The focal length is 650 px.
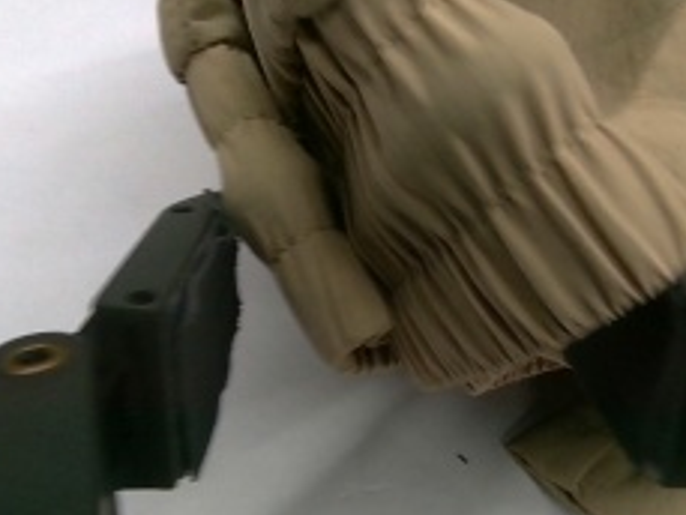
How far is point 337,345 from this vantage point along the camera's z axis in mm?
85

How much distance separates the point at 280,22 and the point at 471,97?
0.092 ft

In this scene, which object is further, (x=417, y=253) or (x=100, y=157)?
(x=100, y=157)

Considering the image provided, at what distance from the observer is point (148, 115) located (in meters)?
0.21

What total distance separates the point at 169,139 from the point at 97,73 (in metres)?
0.04

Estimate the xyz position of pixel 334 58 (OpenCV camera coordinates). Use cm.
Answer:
(-0.1, -2.5, 8.0)

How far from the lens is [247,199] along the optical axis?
3.53 inches

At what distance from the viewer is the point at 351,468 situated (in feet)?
0.52

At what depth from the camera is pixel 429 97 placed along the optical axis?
0.235 feet

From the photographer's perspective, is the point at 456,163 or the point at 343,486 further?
the point at 343,486

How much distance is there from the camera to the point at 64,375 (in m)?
0.07

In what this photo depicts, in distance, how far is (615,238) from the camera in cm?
7.0

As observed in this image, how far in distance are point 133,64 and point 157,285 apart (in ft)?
0.57

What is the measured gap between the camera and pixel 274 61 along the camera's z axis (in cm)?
8.8

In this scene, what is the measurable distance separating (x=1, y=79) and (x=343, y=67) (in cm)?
17.0

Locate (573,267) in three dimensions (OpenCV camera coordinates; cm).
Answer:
(2.6, 0.1, 7.2)

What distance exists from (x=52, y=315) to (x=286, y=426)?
0.206ft

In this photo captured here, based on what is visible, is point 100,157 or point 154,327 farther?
point 100,157

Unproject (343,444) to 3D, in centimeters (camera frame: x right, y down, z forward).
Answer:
(0.0, 4.6, 16.0)

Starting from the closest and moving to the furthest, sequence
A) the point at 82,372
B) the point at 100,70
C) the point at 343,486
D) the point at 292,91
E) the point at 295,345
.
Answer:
the point at 82,372
the point at 292,91
the point at 343,486
the point at 295,345
the point at 100,70

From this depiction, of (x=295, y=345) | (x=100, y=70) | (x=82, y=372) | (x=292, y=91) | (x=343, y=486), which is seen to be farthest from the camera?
(x=100, y=70)

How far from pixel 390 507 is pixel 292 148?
0.324 feet

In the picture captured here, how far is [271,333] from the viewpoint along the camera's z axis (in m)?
0.17
